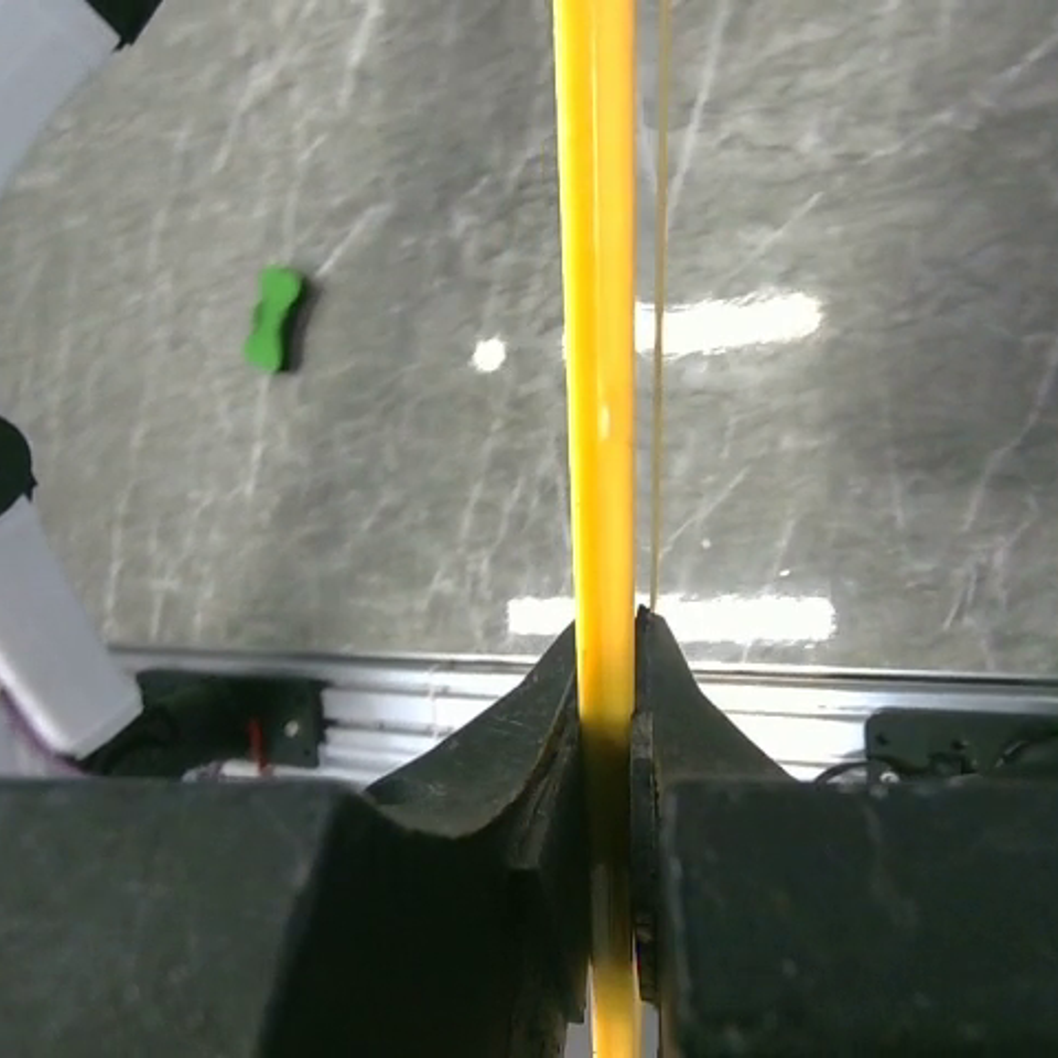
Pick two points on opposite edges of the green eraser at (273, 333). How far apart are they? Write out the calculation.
True size ≈ 7.4 cm
Endpoints: (268, 371), (284, 267)
Apparent size = √((284 - 268)² + (371 - 267)²) = 105 px
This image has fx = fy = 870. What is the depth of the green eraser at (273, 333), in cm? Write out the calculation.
Depth = focal length × true size / apparent size = 870 × 7.4 / 105 = 61.3 cm
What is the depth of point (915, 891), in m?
0.03
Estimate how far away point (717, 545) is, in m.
0.52
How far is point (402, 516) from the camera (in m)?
0.61
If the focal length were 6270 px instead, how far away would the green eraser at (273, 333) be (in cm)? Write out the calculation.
Depth = focal length × true size / apparent size = 6270 × 7.4 / 105 = 441.9 cm
